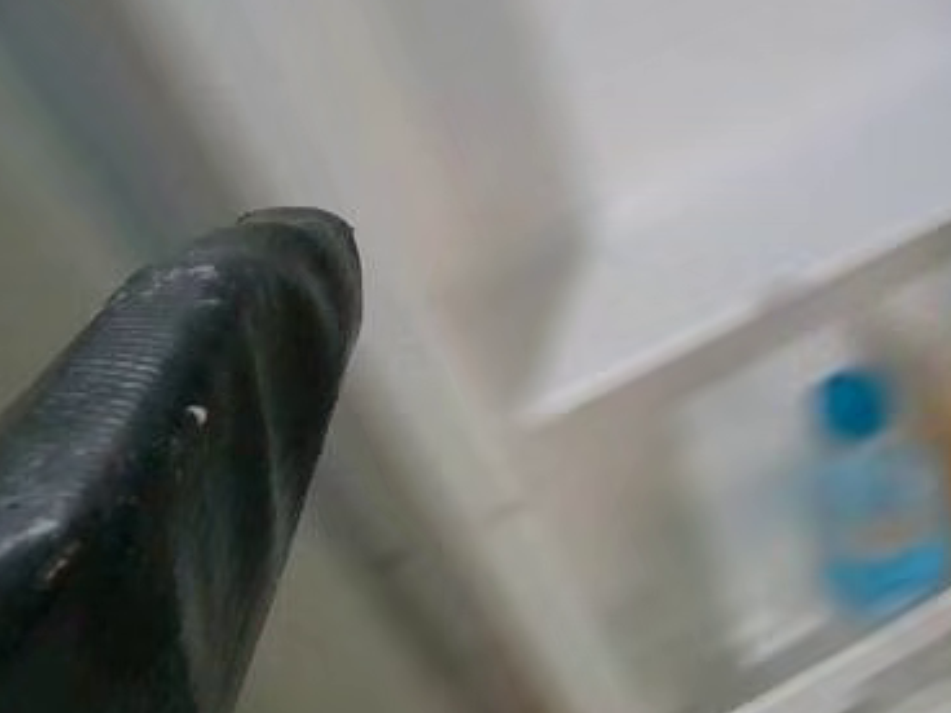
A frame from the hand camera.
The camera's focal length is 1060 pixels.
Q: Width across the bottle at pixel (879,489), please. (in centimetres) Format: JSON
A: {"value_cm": 5.8}
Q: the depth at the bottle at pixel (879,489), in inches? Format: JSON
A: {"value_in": 17.9}
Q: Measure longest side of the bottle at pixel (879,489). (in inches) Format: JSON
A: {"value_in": 4.3}
